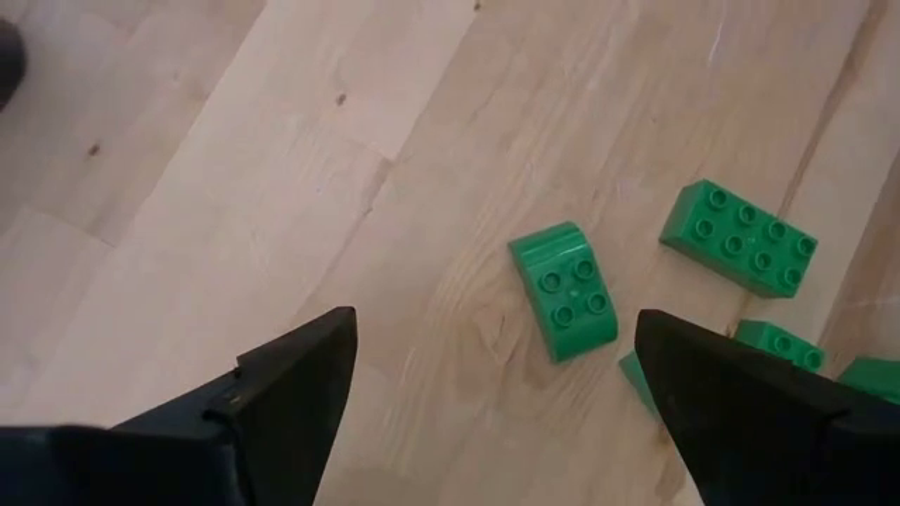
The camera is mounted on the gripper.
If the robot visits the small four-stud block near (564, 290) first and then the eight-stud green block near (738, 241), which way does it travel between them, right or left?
Right.
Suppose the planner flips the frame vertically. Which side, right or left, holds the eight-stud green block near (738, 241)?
Right.
